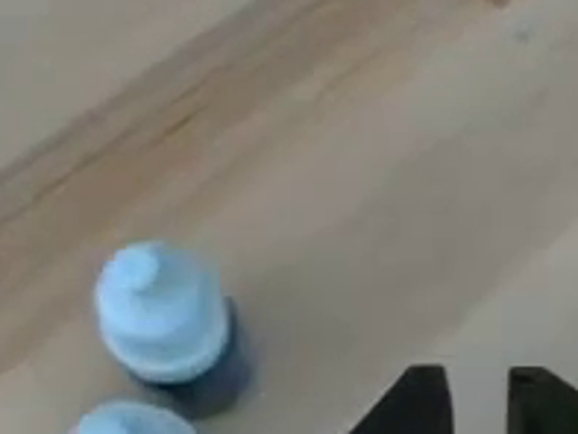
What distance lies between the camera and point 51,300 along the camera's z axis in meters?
0.174

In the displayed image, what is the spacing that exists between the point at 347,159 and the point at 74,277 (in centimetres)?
5.4

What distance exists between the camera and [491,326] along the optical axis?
0.166m

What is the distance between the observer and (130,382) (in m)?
0.166

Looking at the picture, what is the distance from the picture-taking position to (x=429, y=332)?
0.547ft

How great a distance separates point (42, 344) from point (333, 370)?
5.1 cm

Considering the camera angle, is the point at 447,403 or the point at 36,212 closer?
the point at 447,403

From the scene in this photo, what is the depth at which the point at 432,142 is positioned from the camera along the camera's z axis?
18.3 cm

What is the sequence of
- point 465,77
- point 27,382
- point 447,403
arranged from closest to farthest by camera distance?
point 447,403 < point 27,382 < point 465,77

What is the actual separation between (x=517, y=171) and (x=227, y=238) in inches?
2.20

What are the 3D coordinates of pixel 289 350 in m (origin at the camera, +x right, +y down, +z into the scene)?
(0.000, 0.023, 0.167)

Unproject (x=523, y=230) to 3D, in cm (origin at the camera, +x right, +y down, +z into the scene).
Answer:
(4.4, 0.2, 17.4)

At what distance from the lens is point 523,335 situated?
0.165m

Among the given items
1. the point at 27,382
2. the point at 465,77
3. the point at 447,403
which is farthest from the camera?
the point at 465,77

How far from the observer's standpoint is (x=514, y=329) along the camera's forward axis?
166 mm

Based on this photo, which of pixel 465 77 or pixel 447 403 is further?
pixel 465 77

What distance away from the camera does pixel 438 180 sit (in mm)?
180

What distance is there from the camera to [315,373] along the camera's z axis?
16.5cm

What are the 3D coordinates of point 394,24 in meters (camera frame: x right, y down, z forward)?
(0.022, -0.039, 0.195)

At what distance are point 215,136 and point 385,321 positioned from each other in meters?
0.049

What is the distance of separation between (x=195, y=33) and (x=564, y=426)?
13.3cm

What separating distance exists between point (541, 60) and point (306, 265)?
6.4 centimetres
